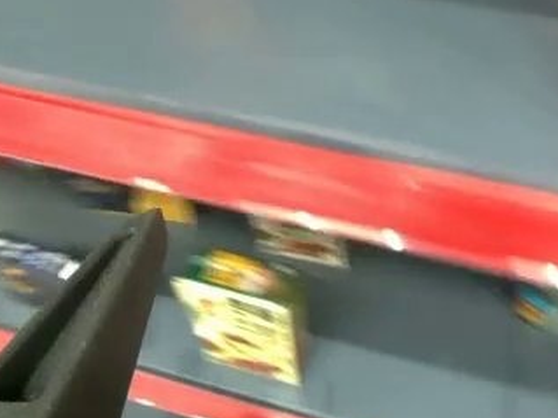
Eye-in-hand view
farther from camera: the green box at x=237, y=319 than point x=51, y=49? Yes
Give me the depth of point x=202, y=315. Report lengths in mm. 583 mm
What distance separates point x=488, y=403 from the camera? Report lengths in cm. 55 cm
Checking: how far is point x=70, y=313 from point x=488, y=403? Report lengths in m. 0.55 m
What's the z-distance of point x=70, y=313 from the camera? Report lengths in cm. 10 cm
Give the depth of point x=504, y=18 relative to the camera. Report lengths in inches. 15 in
